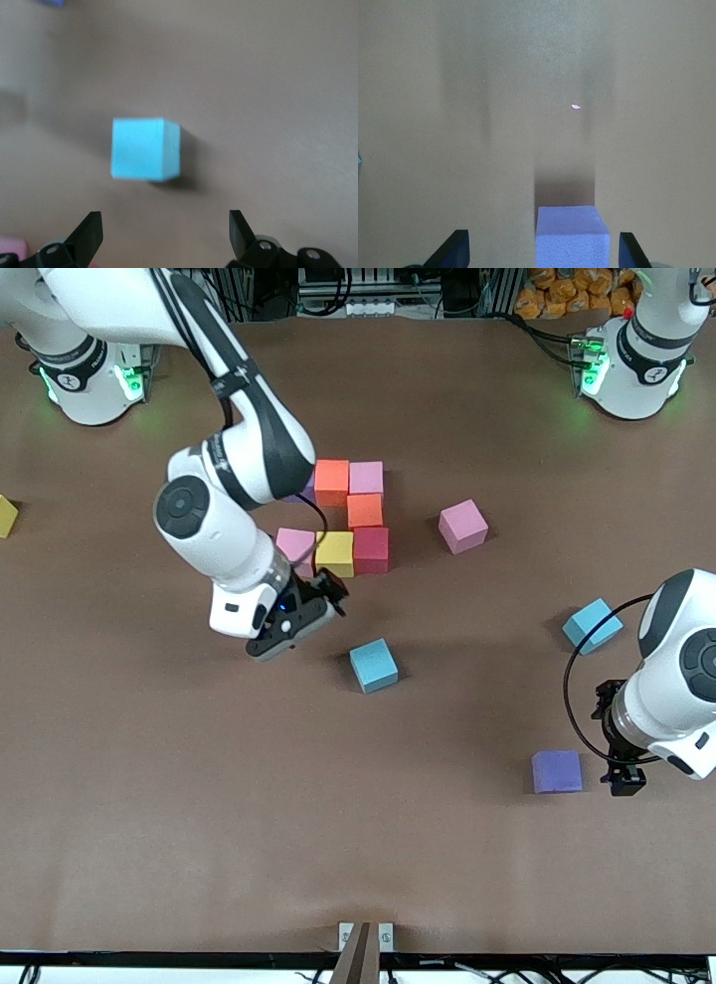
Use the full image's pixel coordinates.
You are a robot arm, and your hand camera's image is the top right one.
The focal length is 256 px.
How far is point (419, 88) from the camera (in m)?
0.239
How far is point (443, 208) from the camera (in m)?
0.254
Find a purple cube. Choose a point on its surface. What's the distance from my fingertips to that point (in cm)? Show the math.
Where the fingertips would meet: at (544, 245), depth ~ 16.4 cm
Purple cube: at (569, 251), depth ~ 20.3 cm
Ahead = object depth - fingertip depth = 20.3 - 16.4 = 3.9 cm
Right of the fingertips ~ 1.8 cm
Down from the fingertips ~ 2.0 cm
Total distance = sqrt(ahead**2 + right**2 + down**2) = sqrt(3.9**2 + 1.8**2 + 2.0**2) = 4.7 cm
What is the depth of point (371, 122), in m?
0.240
